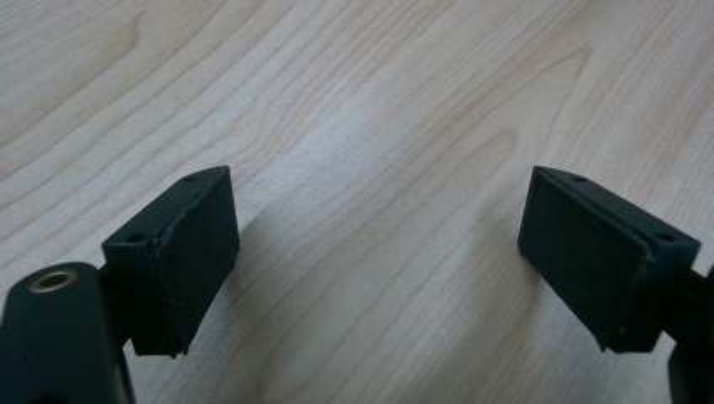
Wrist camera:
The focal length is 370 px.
Camera distance of pixel column 428, row 219 in mm?
Approx. 109mm
Camera distance of pixel column 111, row 154 in mm?
Approx. 115mm
Camera distance of pixel column 278, row 47 in mm?
Approx. 133mm
Camera distance of pixel column 157, row 263 in mm?
Approx. 60mm
Camera distance of pixel column 248, row 209 in mm?
Approx. 110mm
Camera distance of pixel column 44, row 246 in mm?
Approx. 103mm
Has pixel column 86, row 386 got more than 20mm of space between it and the camera? Write 1 for yes and 0 for no.
1
